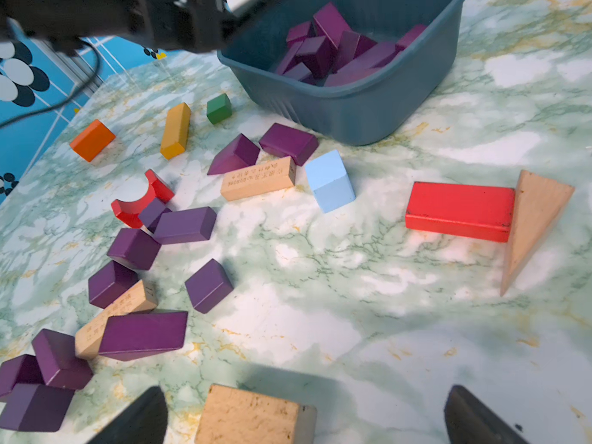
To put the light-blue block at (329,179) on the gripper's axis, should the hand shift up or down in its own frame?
up
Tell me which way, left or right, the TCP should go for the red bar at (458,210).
right
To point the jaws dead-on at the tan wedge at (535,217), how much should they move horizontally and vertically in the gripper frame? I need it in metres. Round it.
0.12 m right and 0.03 m up
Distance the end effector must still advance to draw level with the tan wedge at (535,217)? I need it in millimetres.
80 mm
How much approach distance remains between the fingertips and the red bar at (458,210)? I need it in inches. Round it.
4 in
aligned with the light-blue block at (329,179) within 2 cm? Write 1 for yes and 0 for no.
0
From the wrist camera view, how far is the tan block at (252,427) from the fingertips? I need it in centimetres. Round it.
7 cm
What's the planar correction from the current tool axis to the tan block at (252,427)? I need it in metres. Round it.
0.02 m left and 0.06 m down
